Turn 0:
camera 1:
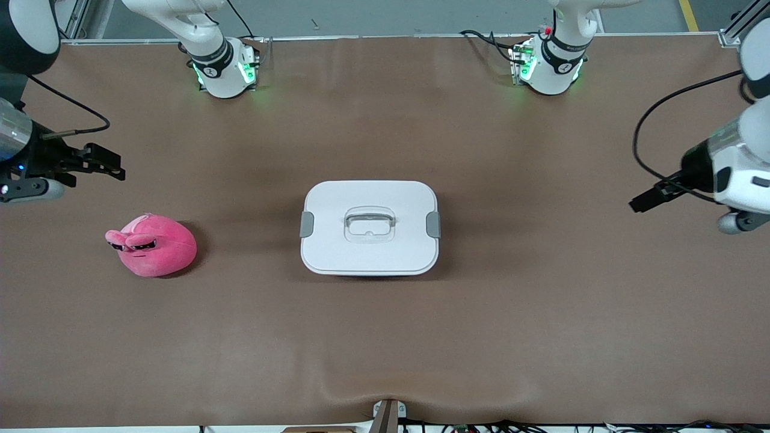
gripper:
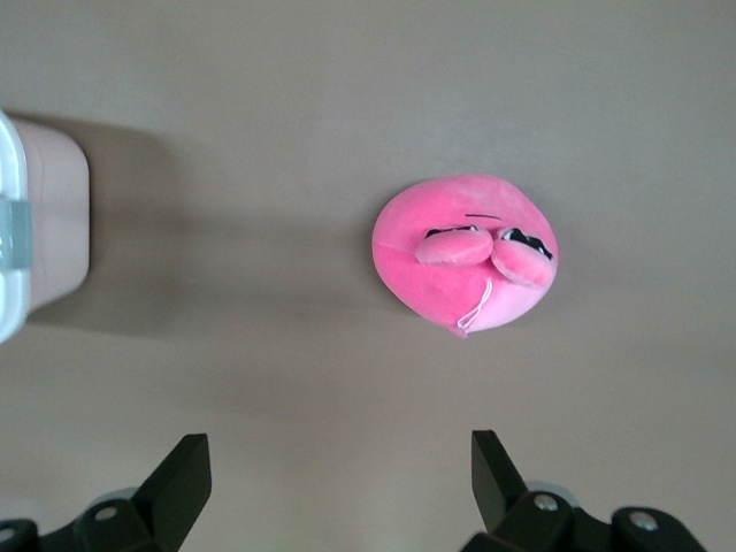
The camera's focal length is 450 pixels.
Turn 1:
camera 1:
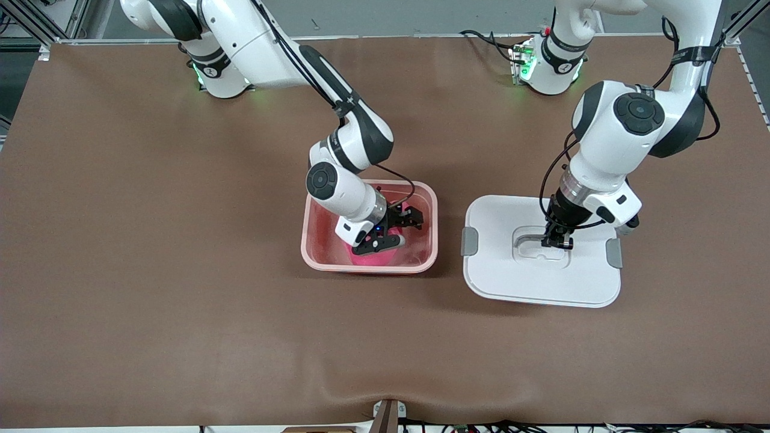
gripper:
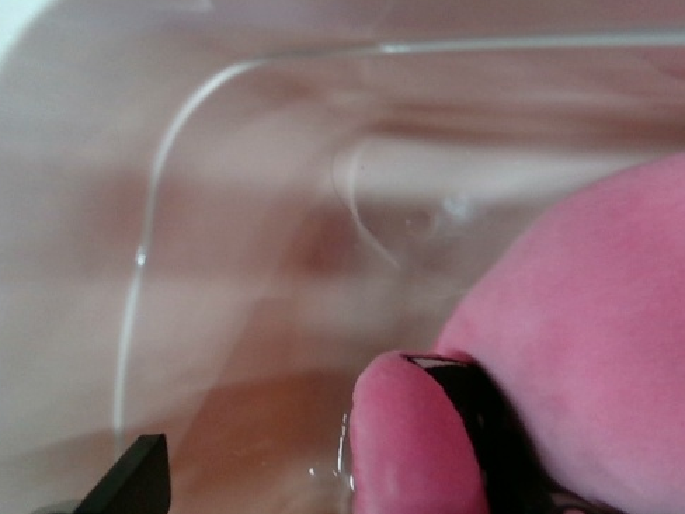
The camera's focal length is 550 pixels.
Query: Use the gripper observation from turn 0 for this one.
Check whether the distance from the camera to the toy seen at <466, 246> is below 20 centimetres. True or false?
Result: False
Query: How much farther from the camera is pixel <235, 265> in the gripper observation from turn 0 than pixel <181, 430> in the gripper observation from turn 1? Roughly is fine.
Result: 35 centimetres
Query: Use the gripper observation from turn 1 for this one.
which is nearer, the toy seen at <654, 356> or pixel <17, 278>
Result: The toy seen at <654, 356>
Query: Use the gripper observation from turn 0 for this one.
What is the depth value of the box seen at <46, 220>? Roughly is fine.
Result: Roughly 43 centimetres
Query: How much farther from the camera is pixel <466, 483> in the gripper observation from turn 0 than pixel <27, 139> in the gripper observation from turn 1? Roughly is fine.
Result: 47 centimetres
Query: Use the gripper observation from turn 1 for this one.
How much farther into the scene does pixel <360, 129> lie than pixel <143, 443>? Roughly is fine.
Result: Roughly 7 centimetres
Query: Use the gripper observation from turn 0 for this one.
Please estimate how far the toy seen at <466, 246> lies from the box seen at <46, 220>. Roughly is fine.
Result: Roughly 40 centimetres
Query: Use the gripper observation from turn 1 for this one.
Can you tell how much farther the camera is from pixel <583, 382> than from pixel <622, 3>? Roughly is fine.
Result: Roughly 4 centimetres
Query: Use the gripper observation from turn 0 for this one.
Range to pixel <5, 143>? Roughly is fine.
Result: Roughly 38 centimetres
